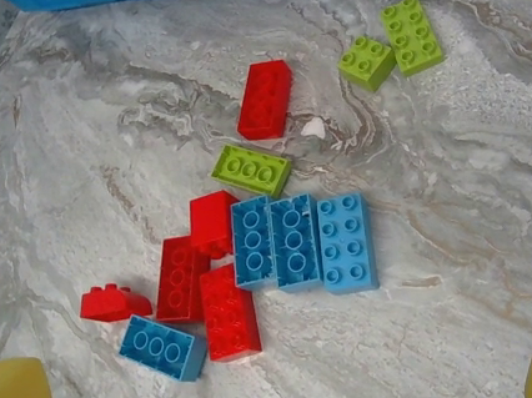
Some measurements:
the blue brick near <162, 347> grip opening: 3.1 centimetres
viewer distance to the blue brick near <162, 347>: 35.1 centimetres
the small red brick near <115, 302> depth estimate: 37.4 centimetres
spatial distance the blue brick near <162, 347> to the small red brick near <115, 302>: 5.5 centimetres
